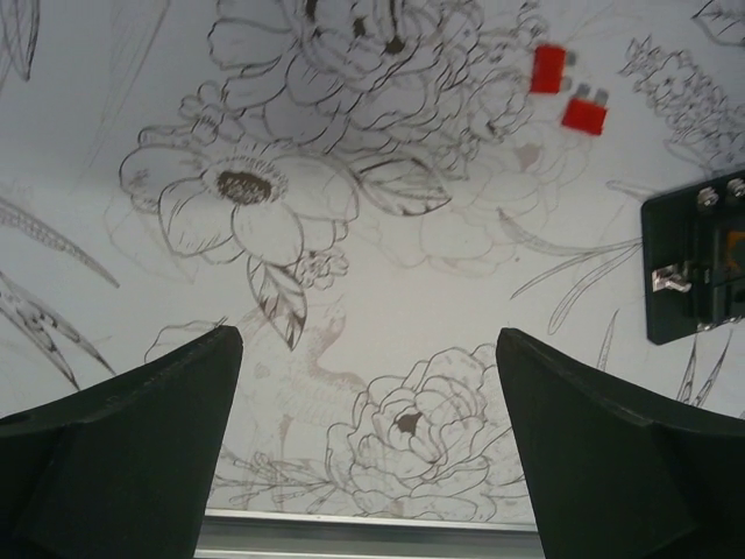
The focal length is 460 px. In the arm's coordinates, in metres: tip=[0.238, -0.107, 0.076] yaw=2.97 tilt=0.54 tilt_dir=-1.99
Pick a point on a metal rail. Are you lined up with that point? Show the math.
Metal rail: pixel (373, 536)
Where the gripper would land: (337, 265)
Gap right in the image ≈ 0.017 m
Gap up in the image ≈ -0.186 m
Image right, in the arm's axes = (cos(yaw), sin(yaw)) = (cos(2.97), sin(2.97)) = (-0.985, 0.171)
Image up, in the arm's axes = (-sin(yaw), cos(yaw)) = (-0.171, -0.985)
Move = gap right × image right + gap up × image up = 0.017 × (-0.985, 0.171) + (-0.186) × (-0.171, -0.985) = (0.015, 0.186) m
Goal = tip + move = (0.238, -0.107) + (0.015, 0.186) = (0.253, 0.079) m
Length of the move = √(0.015² + 0.186²) = 0.187 m
Lined up (within 0.02 m)? 0.187 ≥ 0.02, so no
